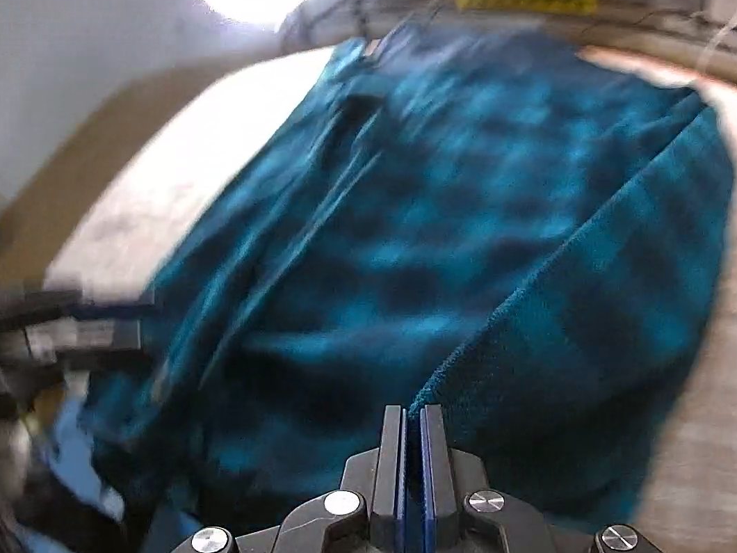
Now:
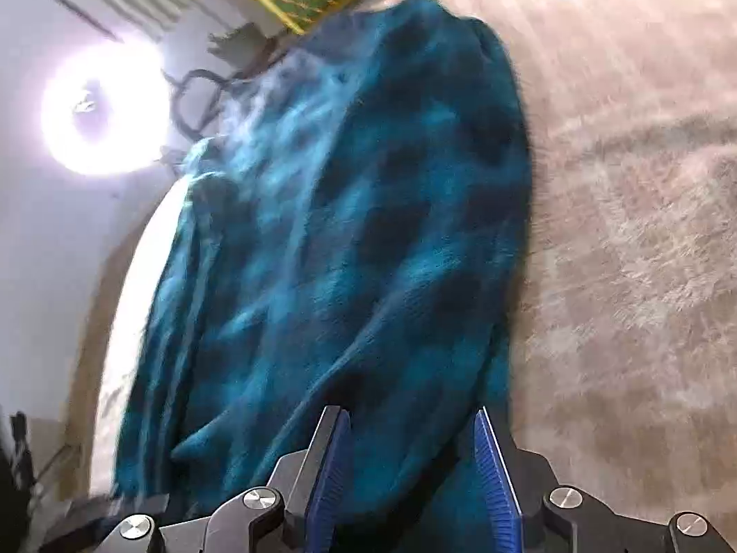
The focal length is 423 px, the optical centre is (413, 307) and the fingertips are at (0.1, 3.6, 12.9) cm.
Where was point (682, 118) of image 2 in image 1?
out of view
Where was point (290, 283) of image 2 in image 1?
[468, 256]
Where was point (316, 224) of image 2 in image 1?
[510, 219]
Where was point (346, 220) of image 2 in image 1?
[548, 237]
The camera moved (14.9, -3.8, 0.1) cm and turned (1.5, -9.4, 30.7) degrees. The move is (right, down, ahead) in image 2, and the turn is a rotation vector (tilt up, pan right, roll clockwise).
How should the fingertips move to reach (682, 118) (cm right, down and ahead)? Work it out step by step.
In image 1: out of view, so can't triangulate
Depth by eye ≈ 17.4 cm
Right of the camera ≈ 14.2 cm
Down from the camera ≈ -10.0 cm
Offset = (right, down, depth) - fingertips = (14.2, -10.0, 17.4) - (0.1, 3.6, 12.9) = (14.1, -13.6, 4.5) cm
Would the fingertips close on that exact spot? no
